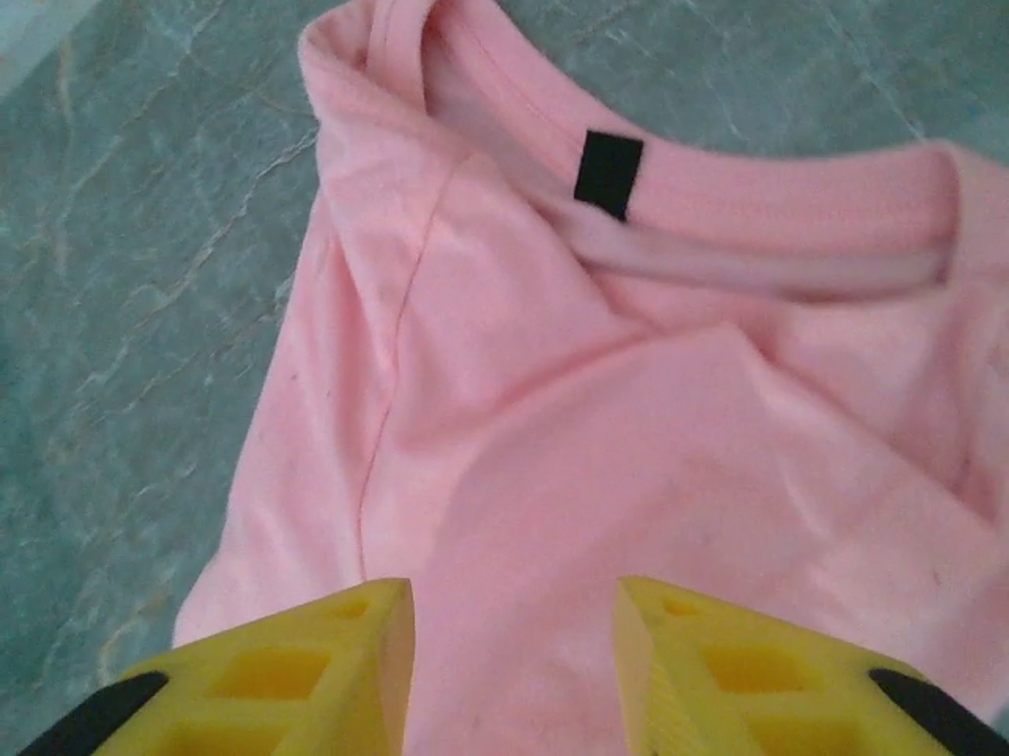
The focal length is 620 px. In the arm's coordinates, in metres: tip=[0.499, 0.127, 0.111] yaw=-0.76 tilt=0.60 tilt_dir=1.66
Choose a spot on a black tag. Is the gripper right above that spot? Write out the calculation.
Black tag: at (610, 158)
Where the gripper would land: (657, 478)
Gap right in the image ~ -0.013 m
Gap up in the image ~ 0.089 m
Image right, in the arm's axes = (cos(yaw), sin(yaw)) = (cos(-0.76), sin(-0.76)) = (0.725, -0.689)
Image up, in the arm's axes = (-sin(yaw), cos(yaw)) = (0.689, 0.725)
Move = gap right * image right + gap up * image up = -0.013 * (0.725, -0.689) + 0.089 * (0.689, 0.725) = (0.052, 0.073) m
New position = tip + move = (0.499, 0.127) + (0.052, 0.073) = (0.551, 0.200) m
Distance to move = sqrt(0.052**2 + 0.073**2) = 0.090 m
Lined up (within 0.02 m)? 0.090 >= 0.02, so no
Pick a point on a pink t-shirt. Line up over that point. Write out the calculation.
Pink t-shirt: at (733, 394)
Where the gripper would land: (657, 478)
Gap right in the image ~ 0.020 m
Gap up in the image ~ 0.025 m
Image right, in the arm's axes = (cos(yaw), sin(yaw)) = (cos(-0.76), sin(-0.76)) = (0.725, -0.689)
Image up, in the arm's axes = (-sin(yaw), cos(yaw)) = (0.689, 0.725)
Move = gap right * image right + gap up * image up = 0.020 * (0.725, -0.689) + 0.025 * (0.689, 0.725) = (0.032, 0.004) m
New position = tip + move = (0.499, 0.127) + (0.032, 0.004) = (0.531, 0.131) m
Distance to move = sqrt(0.032**2 + 0.004**2) = 0.032 m
Already lined up (within 0.02 m)? 0.032 >= 0.02, so no
